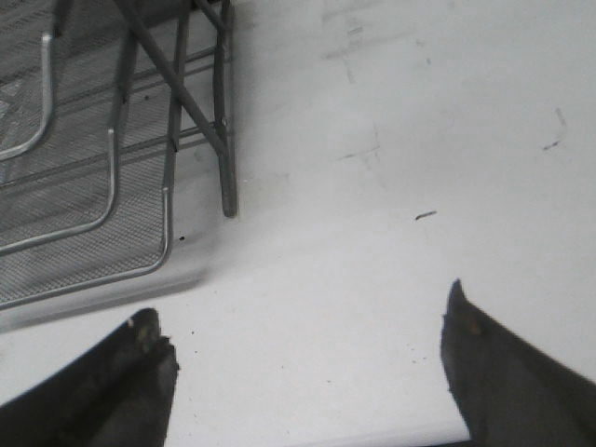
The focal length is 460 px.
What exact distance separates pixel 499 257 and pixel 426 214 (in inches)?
2.17

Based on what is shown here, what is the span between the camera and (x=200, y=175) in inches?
16.42

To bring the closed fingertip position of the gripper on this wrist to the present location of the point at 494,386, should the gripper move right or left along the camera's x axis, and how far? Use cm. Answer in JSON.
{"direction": "right", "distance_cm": 3.4}

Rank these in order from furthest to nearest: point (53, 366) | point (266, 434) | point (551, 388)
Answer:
point (53, 366), point (266, 434), point (551, 388)

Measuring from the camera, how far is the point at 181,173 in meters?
0.427

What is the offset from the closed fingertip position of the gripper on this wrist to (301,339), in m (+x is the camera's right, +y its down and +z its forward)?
(0.001, 0.055, 0.197)

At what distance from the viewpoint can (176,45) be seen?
380 millimetres

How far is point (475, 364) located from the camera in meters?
0.094

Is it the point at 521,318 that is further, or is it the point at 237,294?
the point at 237,294

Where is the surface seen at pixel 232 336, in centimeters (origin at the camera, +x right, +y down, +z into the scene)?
(-4.5, 9.0, 33.2)

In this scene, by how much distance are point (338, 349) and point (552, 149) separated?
198 mm

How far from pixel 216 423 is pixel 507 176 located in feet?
0.846

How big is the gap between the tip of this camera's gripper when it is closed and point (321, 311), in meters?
0.205

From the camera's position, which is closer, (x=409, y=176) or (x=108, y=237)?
(x=409, y=176)

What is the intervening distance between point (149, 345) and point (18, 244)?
0.255 metres

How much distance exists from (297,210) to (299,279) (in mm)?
58

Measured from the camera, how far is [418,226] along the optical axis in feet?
1.056

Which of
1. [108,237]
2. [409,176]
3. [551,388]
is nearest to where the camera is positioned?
[551,388]

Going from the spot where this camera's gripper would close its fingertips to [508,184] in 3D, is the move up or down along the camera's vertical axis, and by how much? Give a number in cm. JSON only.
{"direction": "up", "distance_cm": 5.1}

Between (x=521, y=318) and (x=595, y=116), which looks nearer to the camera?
(x=521, y=318)

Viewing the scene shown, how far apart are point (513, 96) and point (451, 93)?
0.147 ft

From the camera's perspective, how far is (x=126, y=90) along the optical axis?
296mm

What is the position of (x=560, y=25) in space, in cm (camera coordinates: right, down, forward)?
(20.6, -14.6, 36.0)

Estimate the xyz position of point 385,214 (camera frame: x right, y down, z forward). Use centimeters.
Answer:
(6.6, 0.1, 33.6)

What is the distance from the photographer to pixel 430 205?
0.326 meters

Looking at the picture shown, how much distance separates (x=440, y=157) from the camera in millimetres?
341

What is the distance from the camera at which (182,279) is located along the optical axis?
0.372 metres
